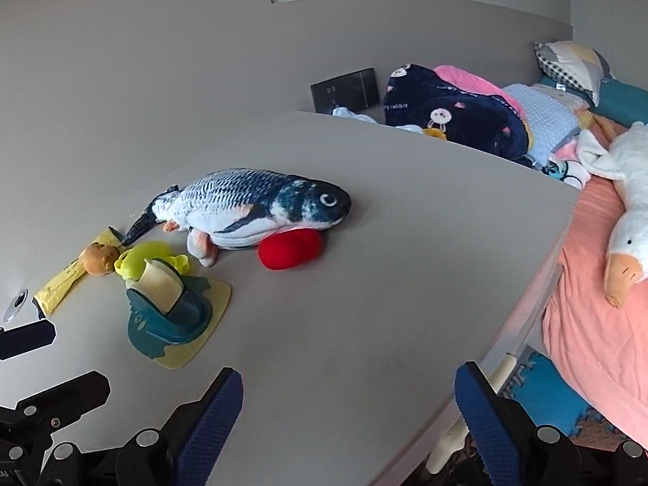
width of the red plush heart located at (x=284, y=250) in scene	2.5 cm
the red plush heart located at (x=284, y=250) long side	4.7 cm
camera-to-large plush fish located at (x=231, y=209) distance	24.1 cm
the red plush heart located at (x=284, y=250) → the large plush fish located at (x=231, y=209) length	6.2 cm
